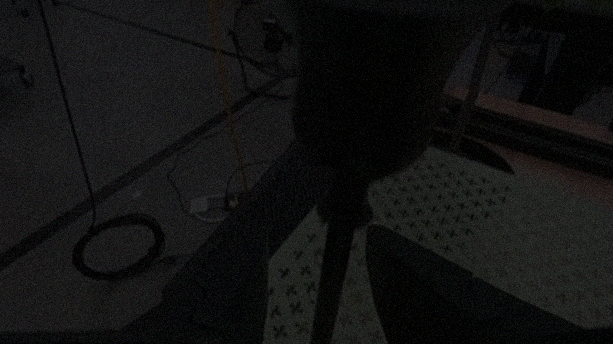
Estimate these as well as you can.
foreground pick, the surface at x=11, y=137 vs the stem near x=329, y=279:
The stem near x=329, y=279.
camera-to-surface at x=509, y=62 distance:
3.23 m.
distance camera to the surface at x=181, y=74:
2.60 m.
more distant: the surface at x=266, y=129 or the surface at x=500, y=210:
The surface at x=266, y=129.
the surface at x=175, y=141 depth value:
2.00 m.
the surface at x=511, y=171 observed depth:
0.41 m.
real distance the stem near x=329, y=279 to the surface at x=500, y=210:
0.24 m.
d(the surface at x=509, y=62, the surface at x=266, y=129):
2.15 m.
